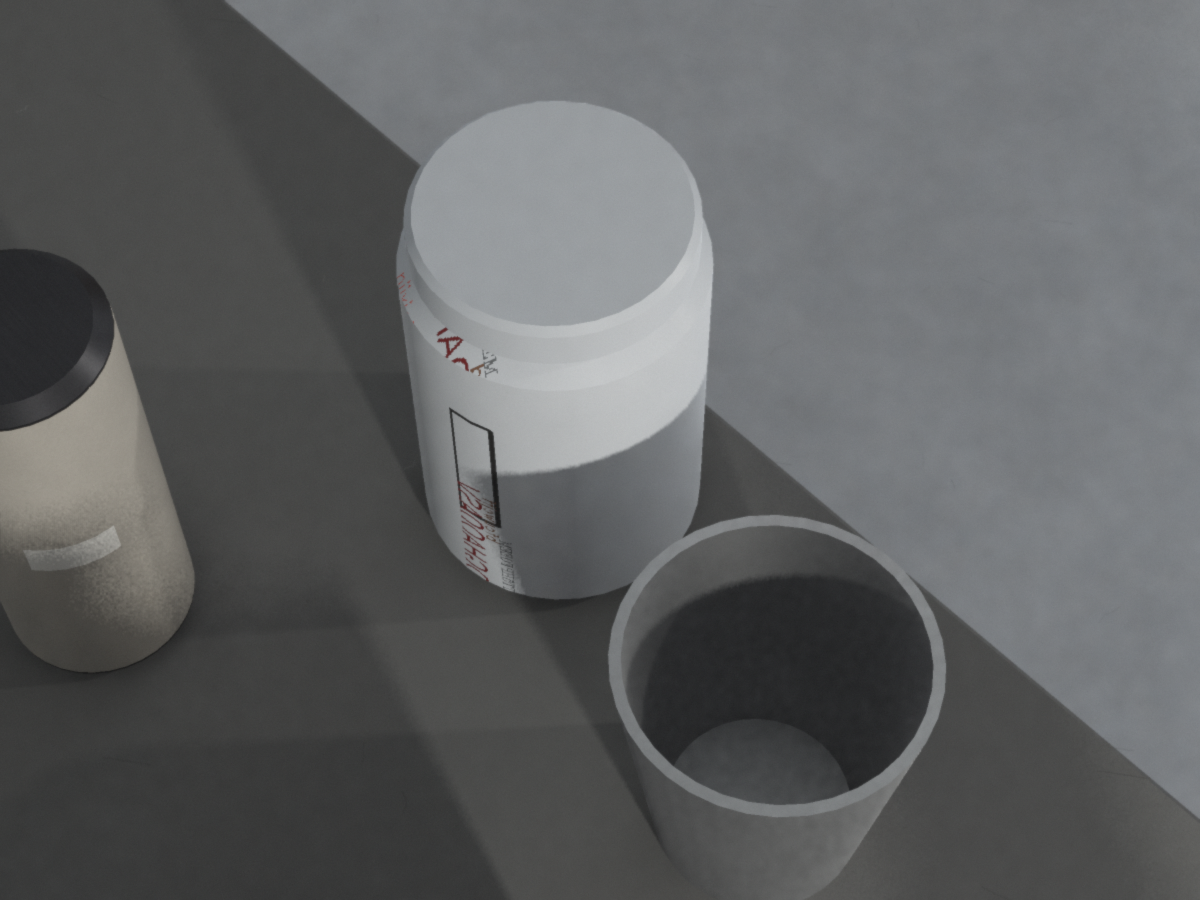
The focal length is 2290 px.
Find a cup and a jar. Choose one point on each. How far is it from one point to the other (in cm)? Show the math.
Cup: at (772, 699), depth: about 62.4 cm
Jar: at (557, 344), depth: about 54.9 cm
Gap across the image: about 10.9 cm
Depth gap = 62.4 - 54.9 = 7.5 cm
Straight-line distance = sqrt(gap across the image^2 + depth gap^2) = sqrt(10.9^2 + 7.5^2) = 13.2 cm
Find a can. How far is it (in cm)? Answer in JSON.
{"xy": [80, 479], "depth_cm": 56.2}
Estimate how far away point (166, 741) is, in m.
0.633
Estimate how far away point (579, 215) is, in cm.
56.3
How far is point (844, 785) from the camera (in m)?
0.621
